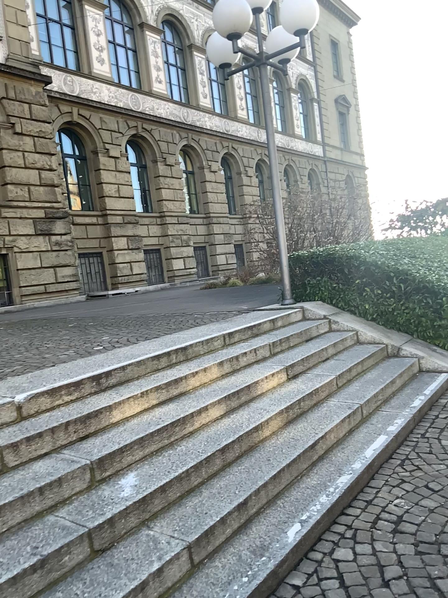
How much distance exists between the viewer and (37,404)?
324 cm

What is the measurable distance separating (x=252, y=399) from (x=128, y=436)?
125 cm

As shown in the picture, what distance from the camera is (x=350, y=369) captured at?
488cm

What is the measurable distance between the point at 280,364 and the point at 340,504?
1.84 metres

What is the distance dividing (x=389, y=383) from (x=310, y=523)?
7.86 ft

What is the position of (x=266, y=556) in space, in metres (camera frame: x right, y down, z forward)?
(0.21, 1.28, 2.41)

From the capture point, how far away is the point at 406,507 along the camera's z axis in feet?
9.59

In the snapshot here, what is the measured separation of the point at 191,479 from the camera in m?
2.95

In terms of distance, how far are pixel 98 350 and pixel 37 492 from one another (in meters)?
2.23

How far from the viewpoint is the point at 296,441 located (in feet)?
11.4

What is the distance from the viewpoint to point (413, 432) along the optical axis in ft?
13.0

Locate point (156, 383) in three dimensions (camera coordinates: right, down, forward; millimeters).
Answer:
(-507, 690, 3777)

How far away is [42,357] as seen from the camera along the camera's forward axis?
4.61 meters

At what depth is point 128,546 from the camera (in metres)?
2.35

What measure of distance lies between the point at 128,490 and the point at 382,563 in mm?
1328

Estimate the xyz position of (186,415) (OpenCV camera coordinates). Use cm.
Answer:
(-26, 87, 352)

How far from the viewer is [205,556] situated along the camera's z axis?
8.02 ft

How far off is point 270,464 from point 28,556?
1.53 metres
